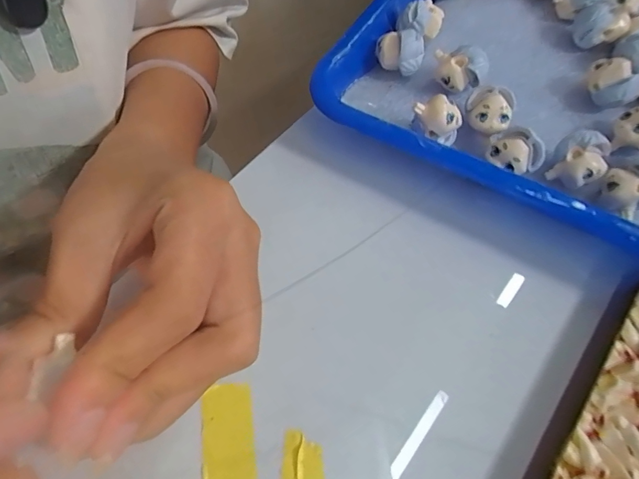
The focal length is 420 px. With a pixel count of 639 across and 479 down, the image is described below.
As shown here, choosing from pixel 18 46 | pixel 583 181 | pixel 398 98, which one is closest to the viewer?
pixel 18 46

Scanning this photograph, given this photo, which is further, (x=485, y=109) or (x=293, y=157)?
(x=293, y=157)

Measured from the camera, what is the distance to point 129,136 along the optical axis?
0.183 meters

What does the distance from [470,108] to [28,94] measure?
212 millimetres

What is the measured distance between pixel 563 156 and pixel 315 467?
0.180 metres

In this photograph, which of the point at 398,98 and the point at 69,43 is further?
the point at 398,98

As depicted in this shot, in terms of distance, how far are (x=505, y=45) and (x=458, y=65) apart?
7.3 centimetres

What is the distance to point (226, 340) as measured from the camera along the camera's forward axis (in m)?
0.125

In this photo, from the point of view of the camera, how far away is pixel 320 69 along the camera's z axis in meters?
0.222

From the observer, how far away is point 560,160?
20.6 cm

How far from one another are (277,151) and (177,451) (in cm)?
15.1

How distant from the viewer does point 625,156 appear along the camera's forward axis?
22.7 centimetres

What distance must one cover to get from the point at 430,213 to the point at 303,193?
70 millimetres

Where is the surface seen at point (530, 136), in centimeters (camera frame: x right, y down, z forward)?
(9.9, -4.8, 19.7)

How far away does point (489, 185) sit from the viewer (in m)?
0.196

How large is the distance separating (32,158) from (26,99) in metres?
0.031

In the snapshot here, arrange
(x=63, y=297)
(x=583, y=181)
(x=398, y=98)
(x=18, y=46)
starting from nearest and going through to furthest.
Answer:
(x=63, y=297), (x=18, y=46), (x=583, y=181), (x=398, y=98)

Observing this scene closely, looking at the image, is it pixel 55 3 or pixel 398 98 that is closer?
pixel 55 3

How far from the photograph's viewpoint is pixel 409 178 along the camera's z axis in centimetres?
21.1

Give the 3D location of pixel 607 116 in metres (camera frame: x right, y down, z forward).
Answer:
(0.162, -0.069, 0.237)

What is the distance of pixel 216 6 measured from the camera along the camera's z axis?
1.047 feet

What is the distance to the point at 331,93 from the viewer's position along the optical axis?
0.215 m

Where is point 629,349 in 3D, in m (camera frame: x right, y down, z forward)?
(0.128, 0.046, 0.173)
